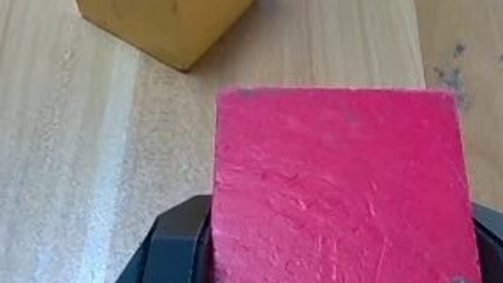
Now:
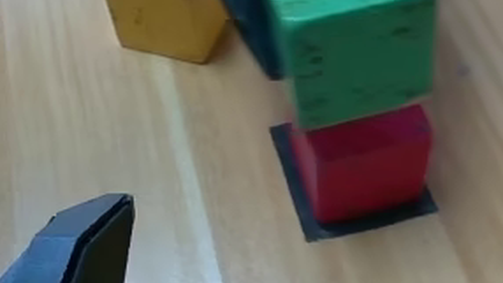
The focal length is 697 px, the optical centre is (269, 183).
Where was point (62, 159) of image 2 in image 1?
out of view
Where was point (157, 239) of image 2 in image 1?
out of view
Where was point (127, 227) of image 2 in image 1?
on the gripper
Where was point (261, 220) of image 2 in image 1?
out of view
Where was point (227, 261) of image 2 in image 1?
out of view
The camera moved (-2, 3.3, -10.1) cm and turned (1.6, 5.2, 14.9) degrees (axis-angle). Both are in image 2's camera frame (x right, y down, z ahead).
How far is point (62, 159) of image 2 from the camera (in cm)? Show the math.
In image 1: out of view, so can't triangulate
Depth ≈ 26.9 cm
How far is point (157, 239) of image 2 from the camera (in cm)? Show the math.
In image 1: out of view, so can't triangulate
Depth ≈ 24.8 cm
